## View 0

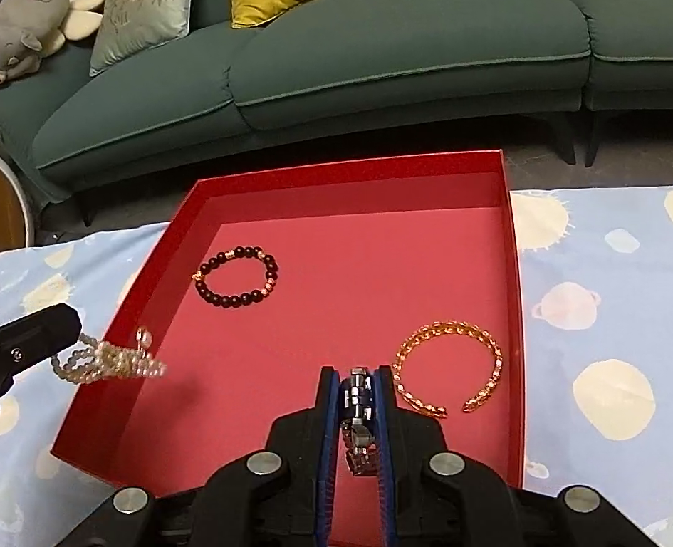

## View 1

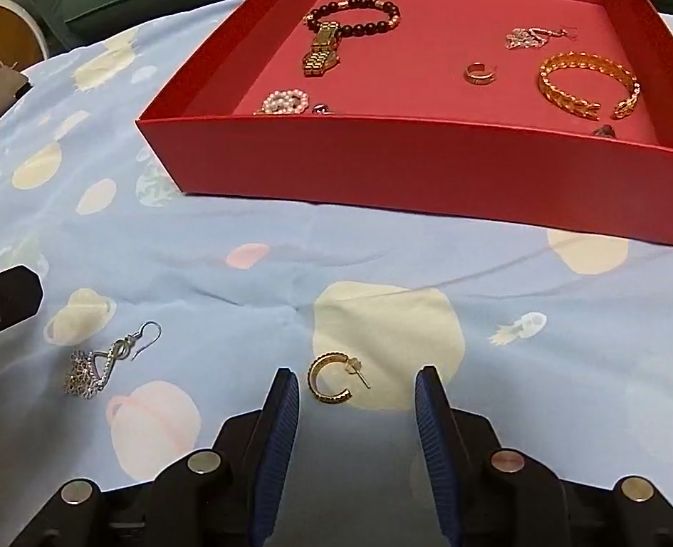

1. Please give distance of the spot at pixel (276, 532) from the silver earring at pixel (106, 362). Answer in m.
0.103 m.
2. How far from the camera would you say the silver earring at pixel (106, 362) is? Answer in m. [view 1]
0.168 m.
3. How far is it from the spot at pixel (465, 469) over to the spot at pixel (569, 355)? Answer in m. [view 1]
0.073 m.
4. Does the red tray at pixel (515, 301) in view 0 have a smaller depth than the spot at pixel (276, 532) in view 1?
No.
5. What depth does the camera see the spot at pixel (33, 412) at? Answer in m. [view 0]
0.286 m.
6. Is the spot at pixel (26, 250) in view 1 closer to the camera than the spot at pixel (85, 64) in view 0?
Yes.
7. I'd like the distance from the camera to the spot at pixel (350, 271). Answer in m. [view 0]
0.298 m.
